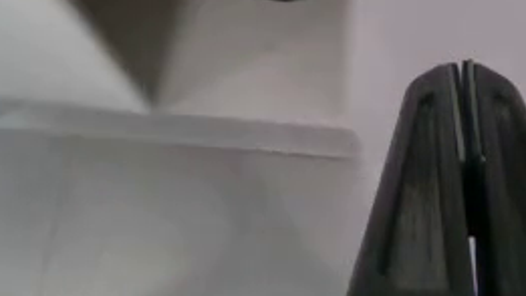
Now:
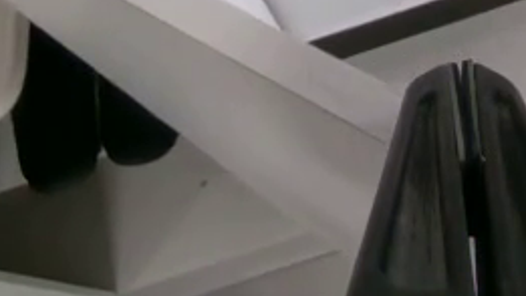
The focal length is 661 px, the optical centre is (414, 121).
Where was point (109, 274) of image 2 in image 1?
[154, 87]
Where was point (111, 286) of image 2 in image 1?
[153, 99]
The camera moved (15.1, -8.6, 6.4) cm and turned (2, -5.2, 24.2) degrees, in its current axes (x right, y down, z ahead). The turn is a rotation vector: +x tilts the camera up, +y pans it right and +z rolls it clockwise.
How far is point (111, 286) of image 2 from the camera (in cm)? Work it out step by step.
Match in image 1: (153, 99)
Lens distortion: small
Without the rotation = (153, 99) rotated by (-2, 5.2, -24.2) degrees = (236, 215)
Disparity in x = 236 - 111 = 125 px
Pixels from centre = 236 - 414 = -178 px
Depth = (focal length · move right - pixels from centre · move ahead) / disparity = (661 · 15.1 - (-178) · 6.4) / 125 = (9981.1 - (-1139.2)) / 125 = 11120.3 / 125 = 89.0 cm
